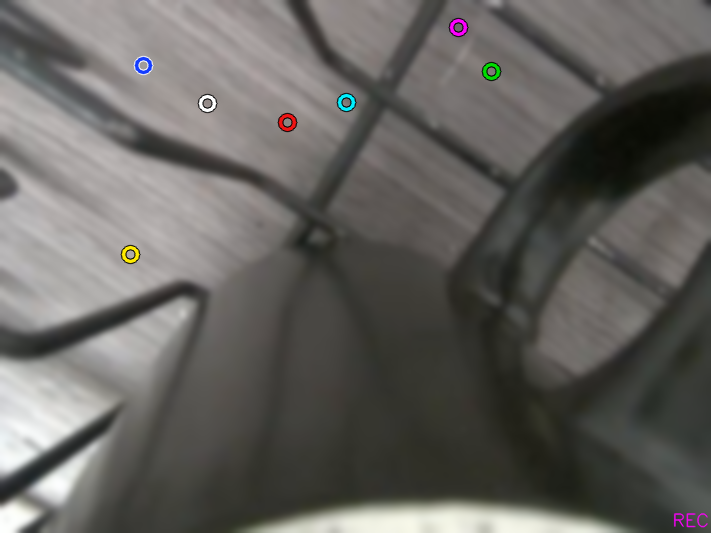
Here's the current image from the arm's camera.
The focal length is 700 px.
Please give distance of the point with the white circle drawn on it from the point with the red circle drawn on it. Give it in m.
0.018
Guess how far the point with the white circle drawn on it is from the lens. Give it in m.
0.153
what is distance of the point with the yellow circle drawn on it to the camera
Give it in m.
0.158
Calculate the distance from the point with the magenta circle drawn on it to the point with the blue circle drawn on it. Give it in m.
0.069
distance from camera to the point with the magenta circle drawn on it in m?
0.153
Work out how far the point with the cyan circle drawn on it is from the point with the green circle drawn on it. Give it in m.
0.034
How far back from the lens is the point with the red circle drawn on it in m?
0.154
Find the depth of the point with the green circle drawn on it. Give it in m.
0.155
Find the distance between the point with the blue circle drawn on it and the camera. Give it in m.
0.150
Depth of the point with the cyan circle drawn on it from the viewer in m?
0.155
